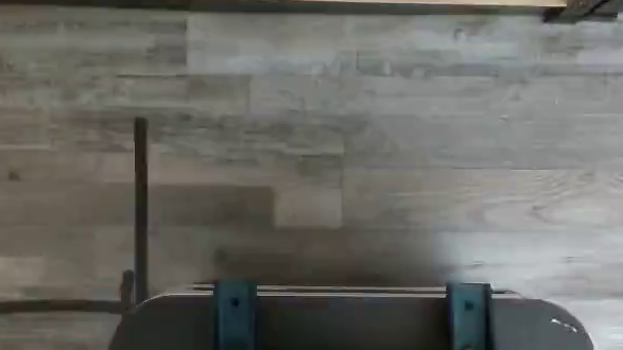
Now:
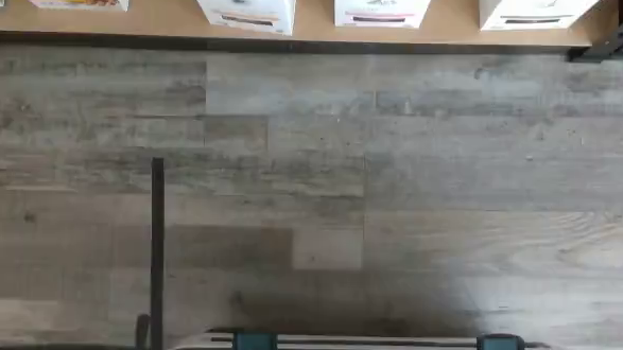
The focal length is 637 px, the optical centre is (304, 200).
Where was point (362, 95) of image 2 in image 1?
[342, 56]
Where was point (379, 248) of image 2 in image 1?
[358, 206]
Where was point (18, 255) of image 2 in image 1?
[3, 213]
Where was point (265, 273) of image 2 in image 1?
[248, 230]
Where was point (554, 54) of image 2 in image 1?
[531, 15]
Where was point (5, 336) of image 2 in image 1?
out of view
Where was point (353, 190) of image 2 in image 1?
[334, 149]
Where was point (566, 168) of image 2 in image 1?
[540, 127]
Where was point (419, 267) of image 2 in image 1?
[397, 224]
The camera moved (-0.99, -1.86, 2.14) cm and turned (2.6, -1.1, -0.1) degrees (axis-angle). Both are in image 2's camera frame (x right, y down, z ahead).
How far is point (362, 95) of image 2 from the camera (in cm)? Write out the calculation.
In image 1: (342, 56)
Lens distortion: small
With the camera's turn undone = (342, 56) rotated by (-2.6, 1.1, 0.1) degrees = (354, 86)
Parallax in y = 86 - 95 = -9 px, too small to triangulate
Estimated depth: about 97.6 cm
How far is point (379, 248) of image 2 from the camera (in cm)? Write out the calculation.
In image 1: (358, 206)
Lens distortion: small
With the camera's turn undone = (358, 206) rotated by (-2.6, 1.1, 0.1) degrees = (370, 235)
Parallax in y = 235 - 248 = -13 px
Pixels from centre = 235 - 200 = 35 px
Depth = (focal length * move down - pixels from centre * move ahead) / parallax = (637 * (-1.86) - 35 * 2.14) / (-13) = (-1184.82 - 74.9) / (-13) = -1259.72 / (-13) = 96.9 cm
